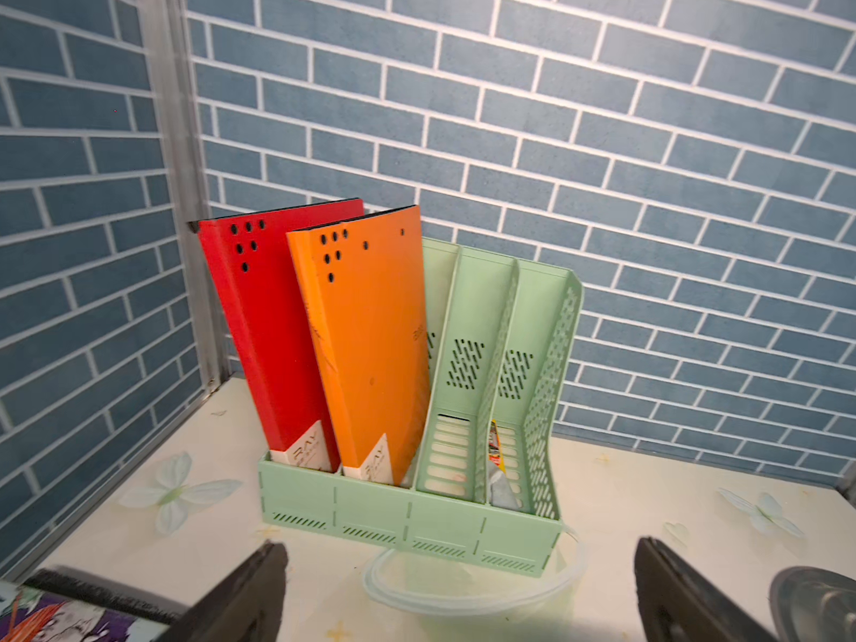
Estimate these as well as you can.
The z-distance from the camera to the book located at (355, 259) is 0.347 meters.
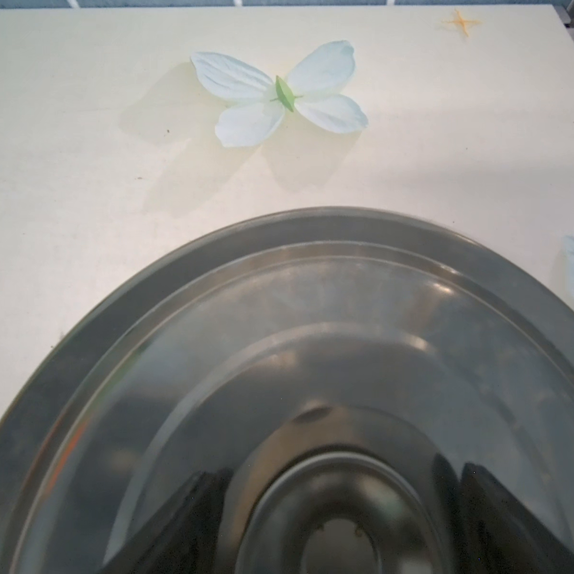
The z-distance from the camera to the round steel lid located at (180, 393) is 0.117 meters.
